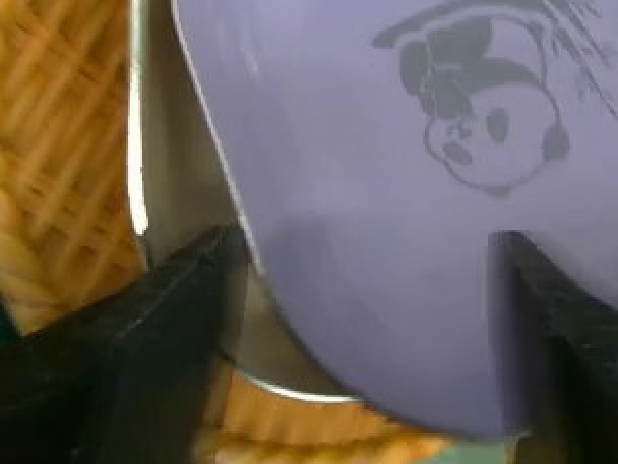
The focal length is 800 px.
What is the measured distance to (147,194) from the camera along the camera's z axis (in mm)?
150

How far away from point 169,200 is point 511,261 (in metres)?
0.064

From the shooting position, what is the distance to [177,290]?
0.389 ft

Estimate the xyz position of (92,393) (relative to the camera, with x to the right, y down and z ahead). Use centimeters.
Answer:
(-2.2, 1.7, 8.8)

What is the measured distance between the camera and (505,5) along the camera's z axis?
0.593ft

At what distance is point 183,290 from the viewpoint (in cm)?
12.1

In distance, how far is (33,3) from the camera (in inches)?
6.14

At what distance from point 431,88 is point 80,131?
0.255 ft

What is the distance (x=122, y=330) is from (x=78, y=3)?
0.089 m

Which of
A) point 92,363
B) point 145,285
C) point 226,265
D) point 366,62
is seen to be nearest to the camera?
point 92,363

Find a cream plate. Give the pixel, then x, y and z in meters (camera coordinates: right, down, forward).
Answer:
[155, 47], at (-0.029, -0.035, 0.151)

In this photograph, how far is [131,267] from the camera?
0.167 meters

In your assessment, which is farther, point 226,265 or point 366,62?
point 366,62

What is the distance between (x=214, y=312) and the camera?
0.464ft

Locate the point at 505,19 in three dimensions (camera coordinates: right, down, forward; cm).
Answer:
(4.6, -5.0, 18.1)

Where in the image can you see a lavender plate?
[570, 27]

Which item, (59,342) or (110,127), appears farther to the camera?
(110,127)

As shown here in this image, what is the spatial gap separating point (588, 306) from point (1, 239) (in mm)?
106

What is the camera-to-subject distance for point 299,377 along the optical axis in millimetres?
163
